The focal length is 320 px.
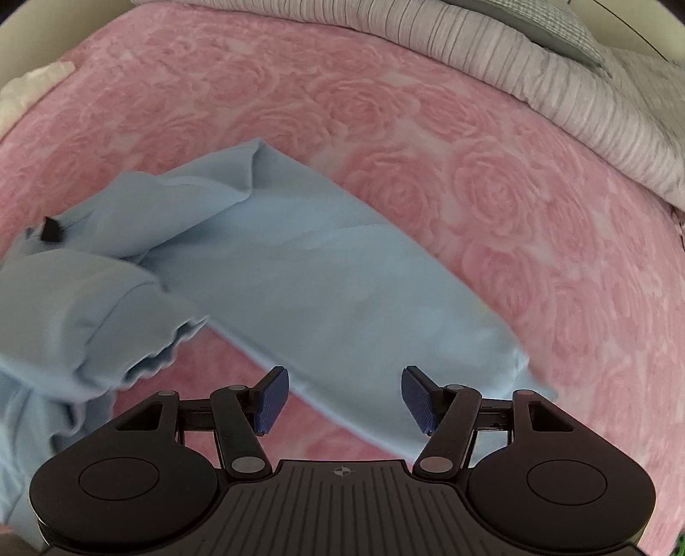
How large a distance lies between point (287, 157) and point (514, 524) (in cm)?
30.1

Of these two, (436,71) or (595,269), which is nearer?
(595,269)

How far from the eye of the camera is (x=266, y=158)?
270 mm

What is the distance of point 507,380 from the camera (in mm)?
216

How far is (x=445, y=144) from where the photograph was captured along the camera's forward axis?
1.002 feet

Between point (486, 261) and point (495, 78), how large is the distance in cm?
34.8

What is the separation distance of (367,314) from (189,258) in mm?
146

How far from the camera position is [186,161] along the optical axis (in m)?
0.277

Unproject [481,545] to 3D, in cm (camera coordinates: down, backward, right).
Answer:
(3.8, -3.6, 2.3)

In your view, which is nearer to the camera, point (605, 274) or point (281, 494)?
point (281, 494)

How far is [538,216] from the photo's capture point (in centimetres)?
28.2

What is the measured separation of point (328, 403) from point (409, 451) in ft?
0.212

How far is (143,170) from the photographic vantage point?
0.271 meters

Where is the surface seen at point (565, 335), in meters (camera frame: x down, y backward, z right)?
(0.029, -0.237, 0.206)

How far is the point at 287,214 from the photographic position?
0.257 metres

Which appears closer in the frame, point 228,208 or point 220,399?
point 220,399

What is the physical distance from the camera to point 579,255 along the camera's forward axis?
0.887 feet
